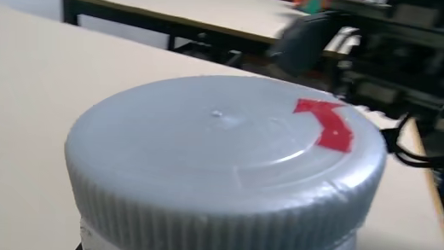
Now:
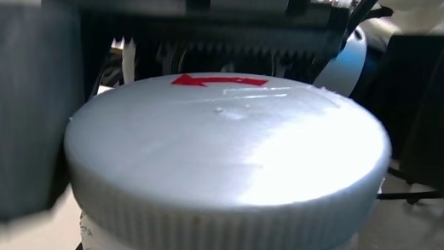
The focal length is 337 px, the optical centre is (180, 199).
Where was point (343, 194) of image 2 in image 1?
moved
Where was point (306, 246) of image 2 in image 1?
on the gripper
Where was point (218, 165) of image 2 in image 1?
moved
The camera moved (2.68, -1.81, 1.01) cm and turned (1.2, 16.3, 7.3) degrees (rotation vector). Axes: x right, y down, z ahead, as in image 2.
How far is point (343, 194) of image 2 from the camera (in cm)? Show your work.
Same point in image 1: it moved, so can't triangulate
Depth by eye ≈ 5.6 cm
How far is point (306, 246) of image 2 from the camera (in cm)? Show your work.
Same point in image 1: it moves with the camera, so can't triangulate
Depth by eye ≈ 5.8 cm
